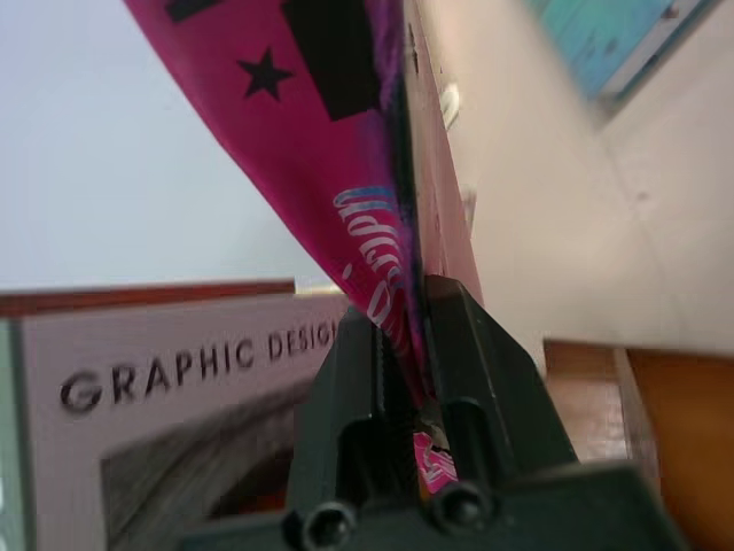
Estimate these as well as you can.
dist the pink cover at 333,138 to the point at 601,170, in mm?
384 mm.

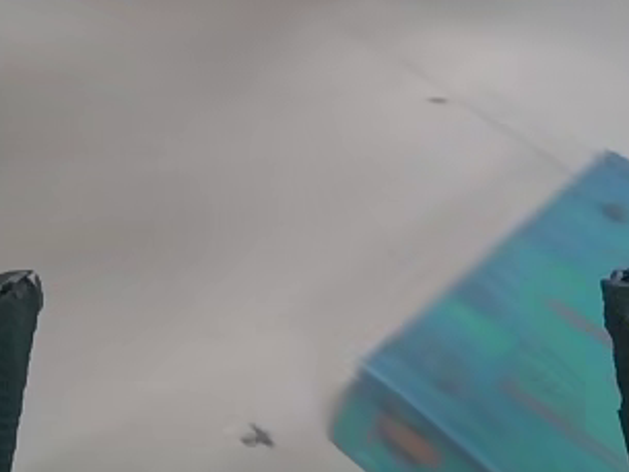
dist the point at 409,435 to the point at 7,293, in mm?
124 mm.

